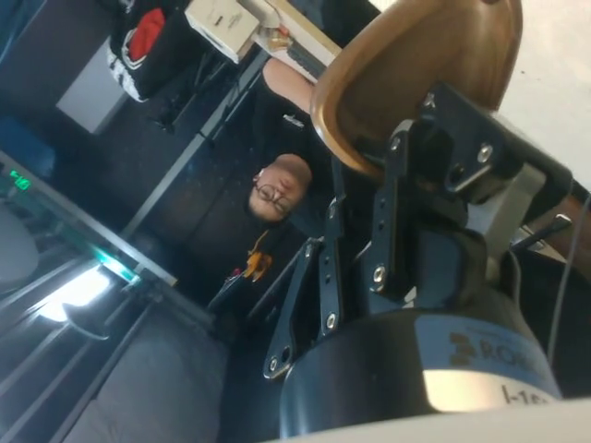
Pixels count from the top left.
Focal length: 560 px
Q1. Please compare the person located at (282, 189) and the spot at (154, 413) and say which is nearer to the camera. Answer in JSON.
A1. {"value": "person located at (282, 189)"}

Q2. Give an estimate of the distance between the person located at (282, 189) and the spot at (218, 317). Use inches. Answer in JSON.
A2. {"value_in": 130.4}

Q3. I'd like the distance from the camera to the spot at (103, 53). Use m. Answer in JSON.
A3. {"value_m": 4.433}

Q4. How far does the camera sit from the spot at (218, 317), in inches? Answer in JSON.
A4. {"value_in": 199.4}

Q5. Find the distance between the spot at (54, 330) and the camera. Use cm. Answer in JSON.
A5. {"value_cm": 364.4}

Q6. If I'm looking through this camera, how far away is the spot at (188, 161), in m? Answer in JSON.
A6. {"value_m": 4.704}

